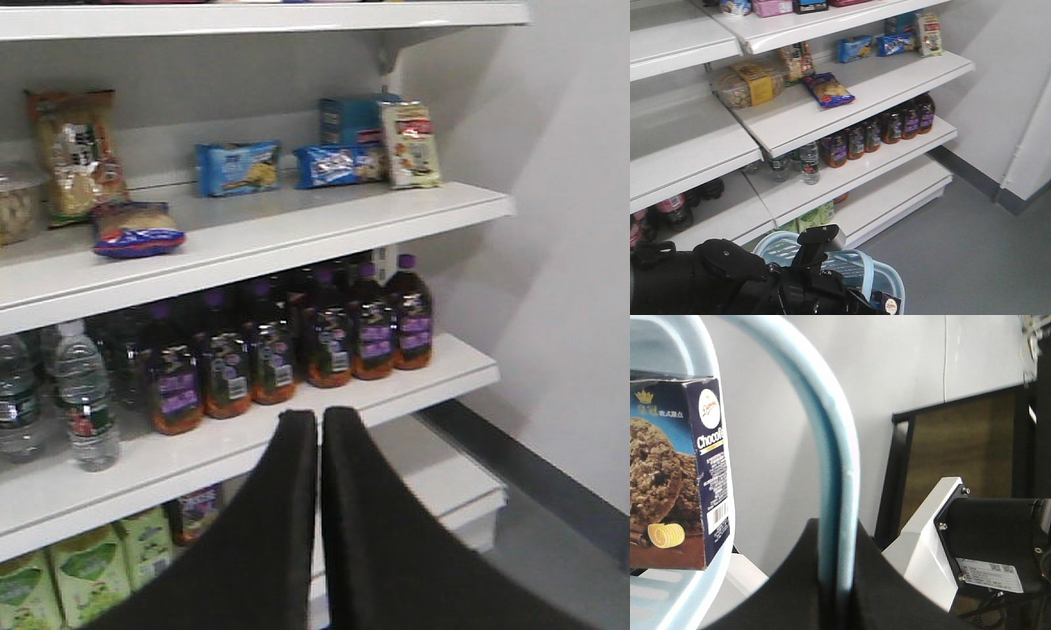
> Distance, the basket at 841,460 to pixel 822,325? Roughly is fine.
1.30 metres.
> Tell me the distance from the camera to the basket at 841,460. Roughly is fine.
0.08 metres.
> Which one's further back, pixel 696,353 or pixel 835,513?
Pixel 696,353.
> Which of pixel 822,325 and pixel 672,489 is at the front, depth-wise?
Pixel 672,489.
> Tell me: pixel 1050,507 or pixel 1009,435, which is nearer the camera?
Pixel 1050,507.
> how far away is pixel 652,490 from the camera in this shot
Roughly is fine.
0.22 metres.
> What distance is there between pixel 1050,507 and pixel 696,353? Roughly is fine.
0.27 metres.
